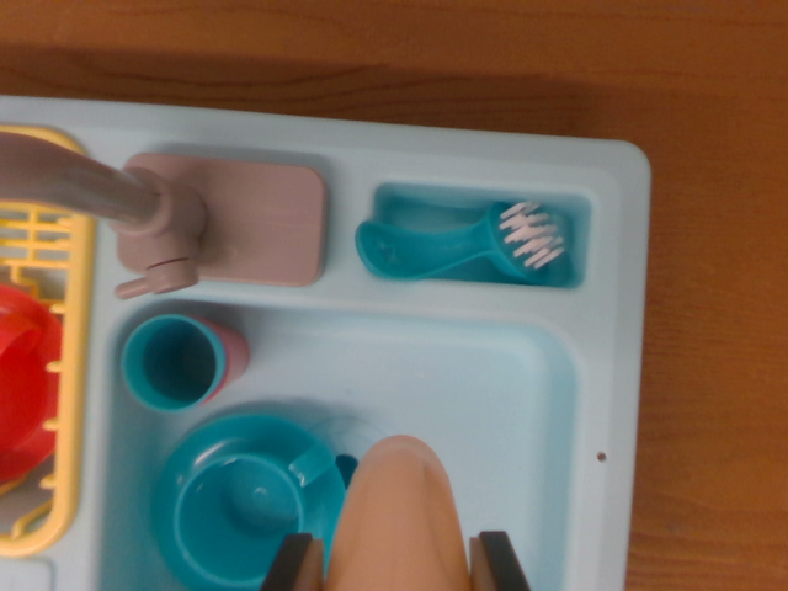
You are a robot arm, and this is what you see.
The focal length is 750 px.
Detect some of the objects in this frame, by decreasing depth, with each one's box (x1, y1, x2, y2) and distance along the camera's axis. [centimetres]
- light blue toy sink: [0, 98, 650, 591], 38.1 cm
- teal cup: [153, 415, 345, 591], 37.5 cm
- yellow dish rack: [0, 126, 95, 557], 36.4 cm
- red bowl: [0, 284, 62, 483], 36.0 cm
- teal cup: [121, 314, 250, 412], 35.8 cm
- teal scrub brush: [356, 202, 571, 286], 32.8 cm
- brown toy faucet: [0, 133, 207, 299], 26.7 cm

